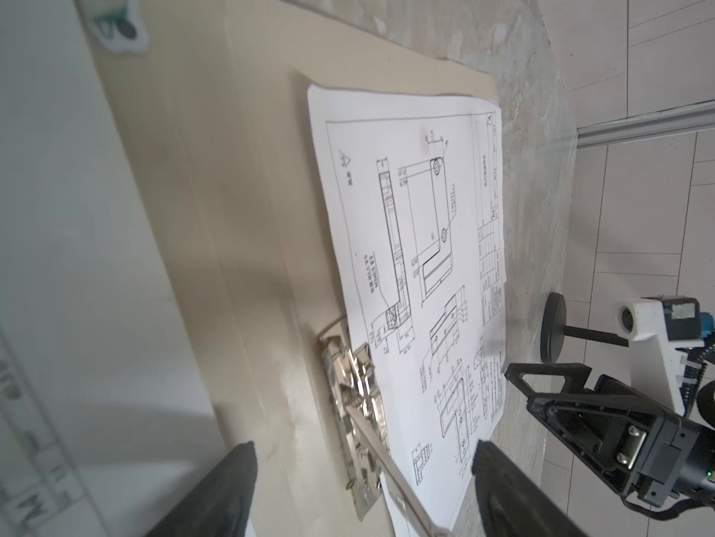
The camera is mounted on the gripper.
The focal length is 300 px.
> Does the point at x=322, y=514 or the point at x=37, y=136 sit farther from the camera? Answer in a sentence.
I think the point at x=322, y=514.
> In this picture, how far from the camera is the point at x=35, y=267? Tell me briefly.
About 64 mm from the camera.
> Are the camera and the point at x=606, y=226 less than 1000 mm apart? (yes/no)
yes
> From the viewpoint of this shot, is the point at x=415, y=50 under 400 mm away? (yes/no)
yes
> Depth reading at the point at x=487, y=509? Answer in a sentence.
I'd estimate 79 mm.
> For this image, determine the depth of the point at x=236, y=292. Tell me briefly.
About 95 mm from the camera.
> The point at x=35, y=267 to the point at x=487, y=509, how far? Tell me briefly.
Straight line: 122 mm.
